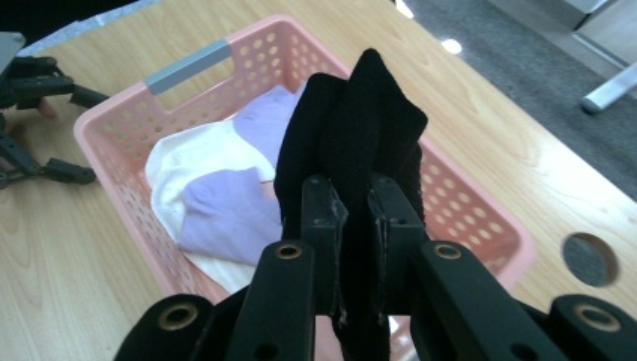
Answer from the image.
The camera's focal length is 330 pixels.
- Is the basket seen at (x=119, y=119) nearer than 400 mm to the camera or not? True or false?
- true
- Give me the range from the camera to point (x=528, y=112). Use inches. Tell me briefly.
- Point (x=528, y=112) has a depth from the camera of 43.7 in.
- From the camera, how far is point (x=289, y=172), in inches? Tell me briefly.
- The distance from the camera to point (x=289, y=172) is 4.8 in.
